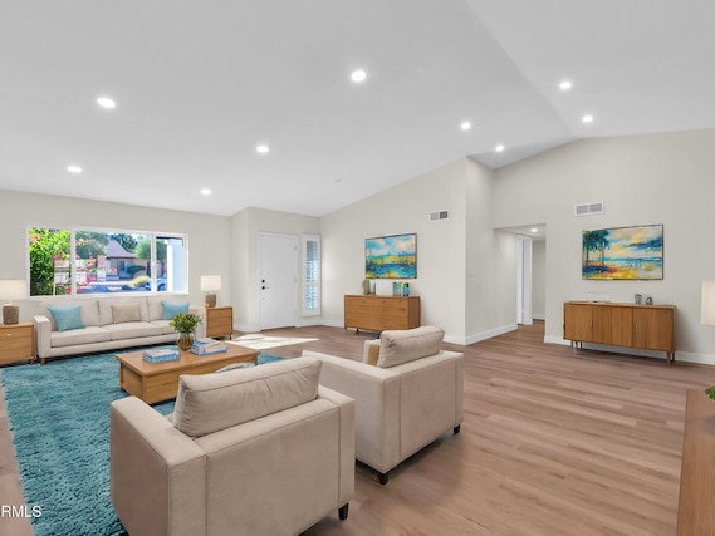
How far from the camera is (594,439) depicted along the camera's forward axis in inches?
115

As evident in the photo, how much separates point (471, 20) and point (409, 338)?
2669 mm

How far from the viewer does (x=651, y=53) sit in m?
3.44

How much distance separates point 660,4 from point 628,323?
4.17 m

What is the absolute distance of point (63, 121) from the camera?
3.90 metres

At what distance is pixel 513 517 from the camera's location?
200 cm

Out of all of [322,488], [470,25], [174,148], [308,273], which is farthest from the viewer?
[308,273]

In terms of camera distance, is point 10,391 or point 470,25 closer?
point 470,25

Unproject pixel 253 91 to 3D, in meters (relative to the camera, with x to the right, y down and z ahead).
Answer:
(-1.03, -1.75, 3.84)

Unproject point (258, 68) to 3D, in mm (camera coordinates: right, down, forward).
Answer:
(-897, -1803, 3503)

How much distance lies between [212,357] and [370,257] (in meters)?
4.56

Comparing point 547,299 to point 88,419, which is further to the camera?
point 547,299

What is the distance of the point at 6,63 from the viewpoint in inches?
117

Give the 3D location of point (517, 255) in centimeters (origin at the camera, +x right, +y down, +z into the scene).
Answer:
(344, -27, 845)

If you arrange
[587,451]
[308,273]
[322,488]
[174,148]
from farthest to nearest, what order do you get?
[308,273], [174,148], [587,451], [322,488]

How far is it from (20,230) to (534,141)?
789cm

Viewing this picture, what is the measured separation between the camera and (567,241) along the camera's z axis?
6451 millimetres

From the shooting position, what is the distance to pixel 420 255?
725 cm

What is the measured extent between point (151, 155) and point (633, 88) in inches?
223

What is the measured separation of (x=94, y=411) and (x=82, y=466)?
1.12 m

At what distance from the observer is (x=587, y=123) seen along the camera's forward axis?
214 inches

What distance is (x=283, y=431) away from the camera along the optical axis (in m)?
1.63

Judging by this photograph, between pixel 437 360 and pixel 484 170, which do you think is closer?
pixel 437 360
